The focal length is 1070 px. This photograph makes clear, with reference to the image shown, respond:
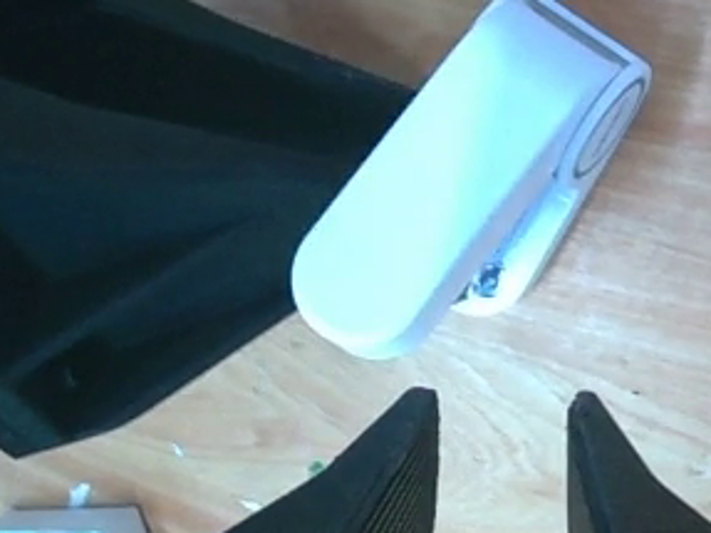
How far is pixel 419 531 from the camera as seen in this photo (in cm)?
13.1

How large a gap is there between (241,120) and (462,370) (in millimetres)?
72

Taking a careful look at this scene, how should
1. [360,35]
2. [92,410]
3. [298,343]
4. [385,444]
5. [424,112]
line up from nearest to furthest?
[385,444] < [424,112] < [92,410] < [360,35] < [298,343]

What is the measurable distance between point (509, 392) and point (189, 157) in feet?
0.302

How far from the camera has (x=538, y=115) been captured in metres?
0.164

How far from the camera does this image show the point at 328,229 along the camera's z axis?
0.552ft

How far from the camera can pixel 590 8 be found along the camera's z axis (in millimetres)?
191

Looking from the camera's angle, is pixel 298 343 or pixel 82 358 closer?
pixel 82 358

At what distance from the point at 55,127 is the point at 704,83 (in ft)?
0.350

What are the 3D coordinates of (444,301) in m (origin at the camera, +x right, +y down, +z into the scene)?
(0.014, 0.005, 0.166)

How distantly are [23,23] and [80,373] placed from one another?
2.31 inches

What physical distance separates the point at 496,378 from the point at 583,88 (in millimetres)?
81

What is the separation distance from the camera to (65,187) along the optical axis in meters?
0.157

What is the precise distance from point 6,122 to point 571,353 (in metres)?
0.116

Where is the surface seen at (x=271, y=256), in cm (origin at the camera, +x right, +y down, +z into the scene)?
(-1.4, -0.2, 19.0)

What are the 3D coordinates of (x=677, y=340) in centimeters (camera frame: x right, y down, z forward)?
(6.3, 1.5, 20.1)

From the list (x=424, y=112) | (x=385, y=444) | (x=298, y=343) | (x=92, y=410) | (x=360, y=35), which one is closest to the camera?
(x=385, y=444)

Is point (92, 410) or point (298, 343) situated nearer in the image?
point (92, 410)

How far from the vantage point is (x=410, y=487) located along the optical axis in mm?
122

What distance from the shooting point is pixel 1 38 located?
0.182 metres

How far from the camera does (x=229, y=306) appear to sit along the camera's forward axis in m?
0.197

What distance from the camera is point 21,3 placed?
0.179 metres
